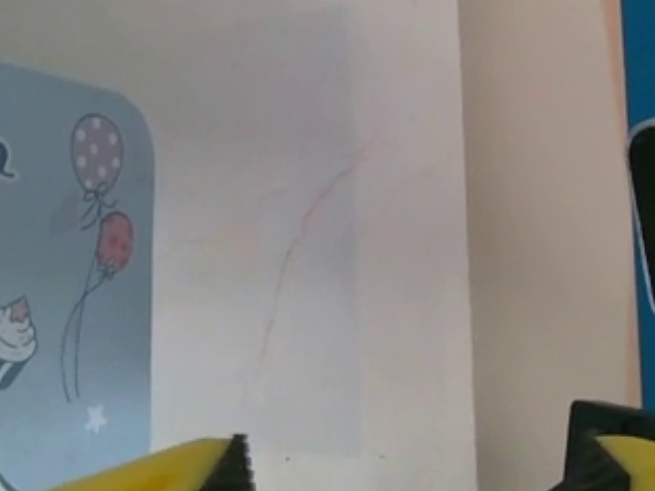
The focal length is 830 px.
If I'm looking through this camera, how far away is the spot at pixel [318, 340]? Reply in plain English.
In camera coordinates, the spot at pixel [318, 340] has a depth of 17.1 inches.
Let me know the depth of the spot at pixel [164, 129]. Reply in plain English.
The depth of the spot at pixel [164, 129] is 12.7 inches.
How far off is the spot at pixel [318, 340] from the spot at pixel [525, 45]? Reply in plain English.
In the real scene, the spot at pixel [525, 45] and the spot at pixel [318, 340] are separated by 14.9 inches, point to point.
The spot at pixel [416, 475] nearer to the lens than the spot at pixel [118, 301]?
no
